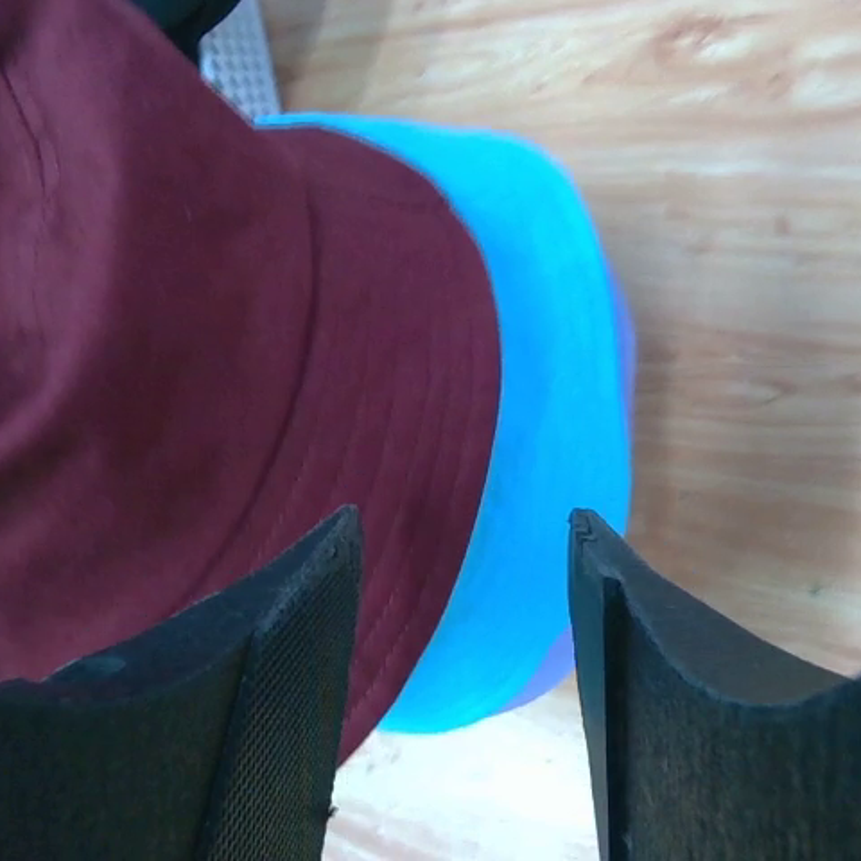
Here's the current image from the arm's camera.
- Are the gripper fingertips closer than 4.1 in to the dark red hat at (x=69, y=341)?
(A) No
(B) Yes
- B
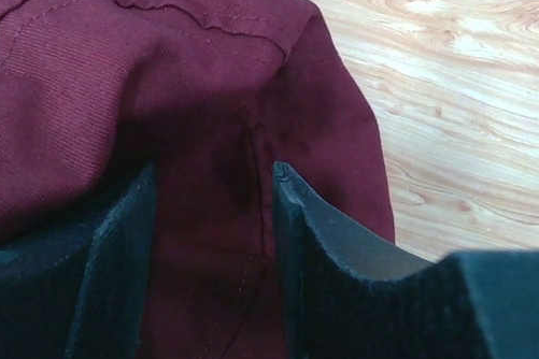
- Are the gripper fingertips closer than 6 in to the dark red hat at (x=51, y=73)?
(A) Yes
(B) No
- A
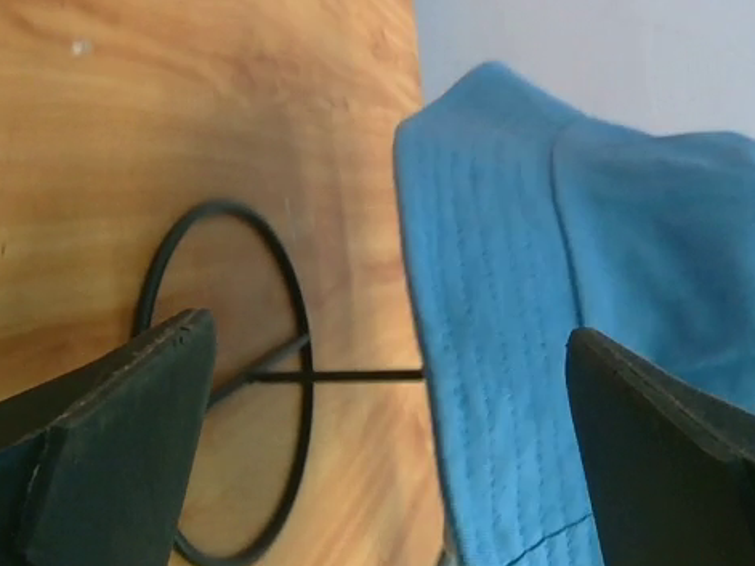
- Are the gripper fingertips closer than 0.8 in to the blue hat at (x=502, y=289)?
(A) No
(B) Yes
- A
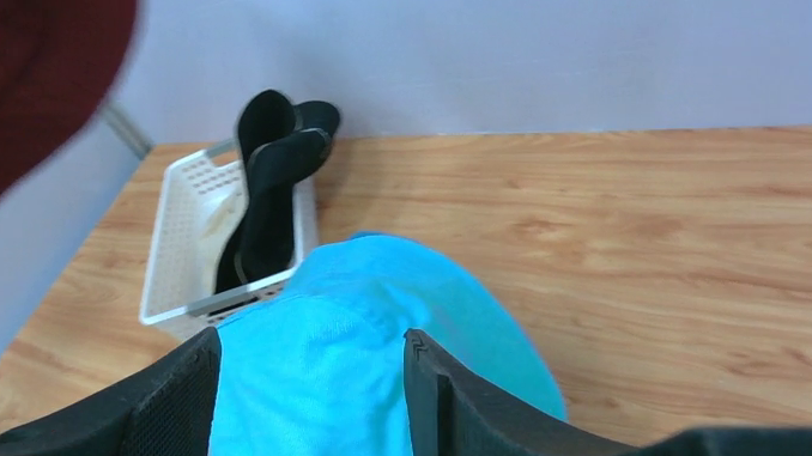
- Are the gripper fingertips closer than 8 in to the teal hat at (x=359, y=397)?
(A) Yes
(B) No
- A
